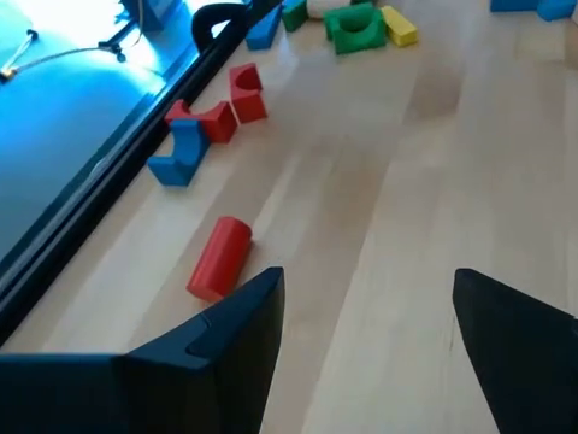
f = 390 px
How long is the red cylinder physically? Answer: 0.063 m
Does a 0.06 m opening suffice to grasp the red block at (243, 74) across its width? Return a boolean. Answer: True
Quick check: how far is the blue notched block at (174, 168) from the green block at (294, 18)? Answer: 0.283 m
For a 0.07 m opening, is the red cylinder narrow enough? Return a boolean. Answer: True
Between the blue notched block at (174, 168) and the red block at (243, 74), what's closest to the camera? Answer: The blue notched block
